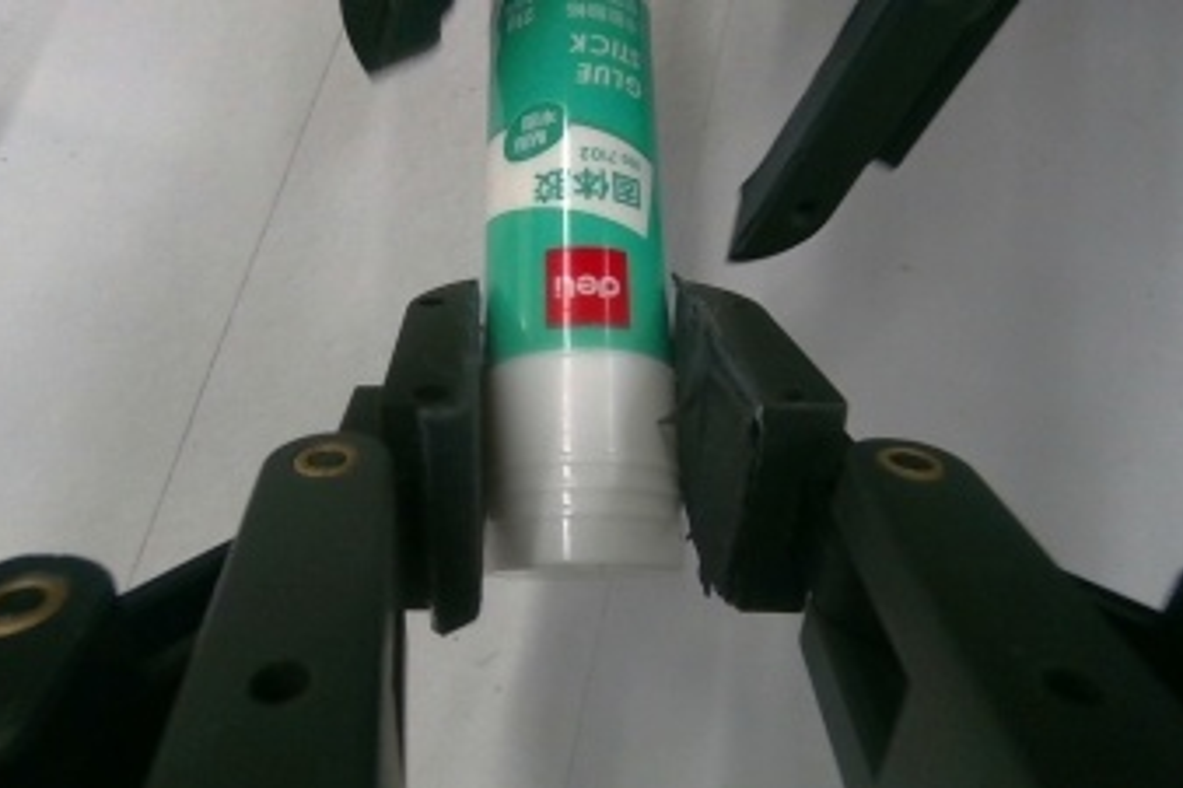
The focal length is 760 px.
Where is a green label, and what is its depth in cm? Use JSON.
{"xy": [572, 271], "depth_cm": 8.3}
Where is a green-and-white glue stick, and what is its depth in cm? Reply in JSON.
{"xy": [582, 488], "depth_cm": 7.7}
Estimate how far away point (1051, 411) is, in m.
0.15
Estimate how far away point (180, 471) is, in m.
0.16
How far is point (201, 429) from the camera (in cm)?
15.9
